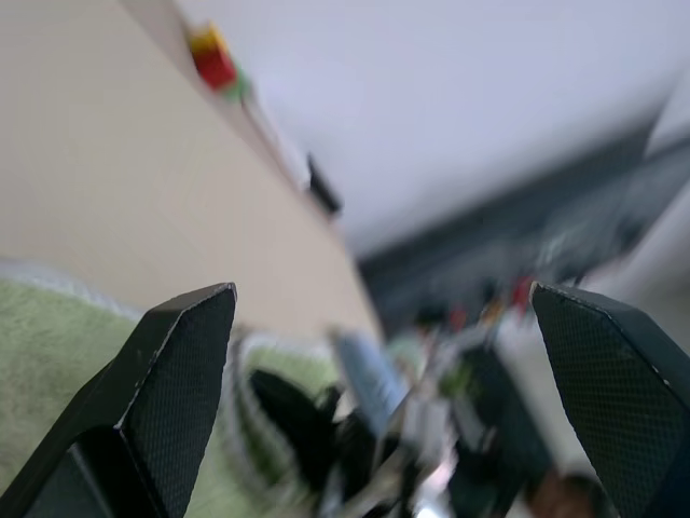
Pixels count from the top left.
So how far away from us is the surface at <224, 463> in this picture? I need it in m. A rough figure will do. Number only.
0.23
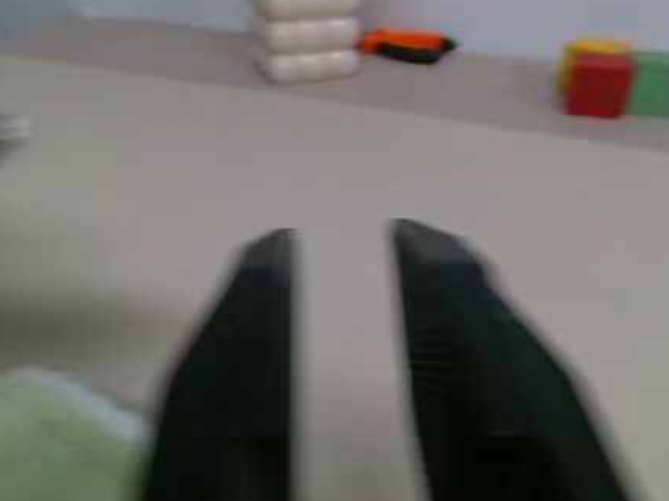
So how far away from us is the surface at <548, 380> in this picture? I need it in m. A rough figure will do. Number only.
0.07
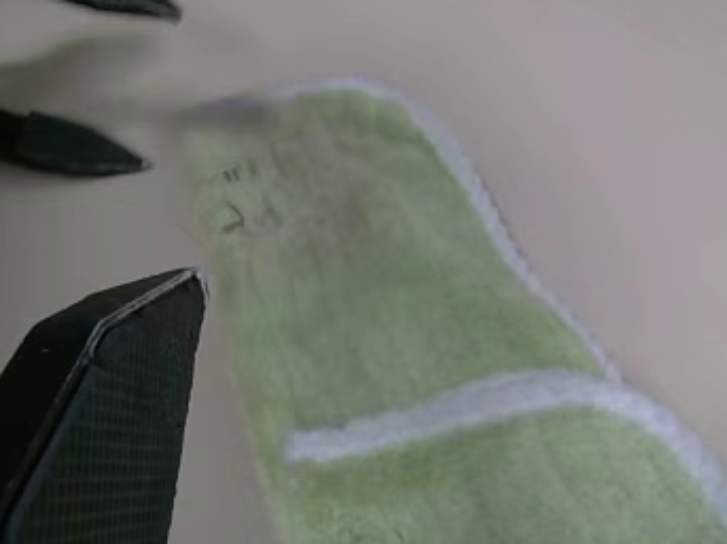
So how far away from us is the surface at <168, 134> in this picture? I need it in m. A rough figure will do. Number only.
0.37
